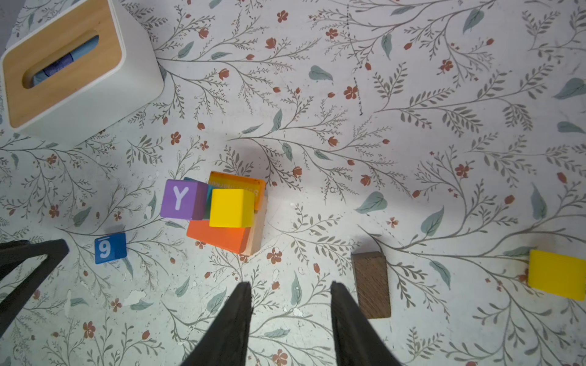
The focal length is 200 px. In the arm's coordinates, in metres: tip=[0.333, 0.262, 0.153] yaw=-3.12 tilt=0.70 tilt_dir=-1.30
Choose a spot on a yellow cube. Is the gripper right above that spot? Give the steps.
Yellow cube: at (233, 202)
Going straight down, the gripper lands at: (314, 252)
Error right in the image ≈ -0.061 m
Error up in the image ≈ 0.046 m
Image right, in the arm's axes = (cos(yaw), sin(yaw)) = (cos(-3.12), sin(-3.12)) = (-1.000, -0.022)
Image up, in the arm's axes = (-sin(yaw), cos(yaw)) = (0.022, -1.000)
Move = error right × image right + error up × image up = -0.061 × (-1.000, -0.022) + 0.046 × (0.022, -1.000) = (0.062, -0.045) m
Target = tip + move = (0.333, 0.262) + (0.062, -0.045) = (0.395, 0.217) m
Length of the move = √(0.062² + (-0.045)²) = 0.077 m
Lined up (within 0.02 m)? 0.077 ≥ 0.02, so no
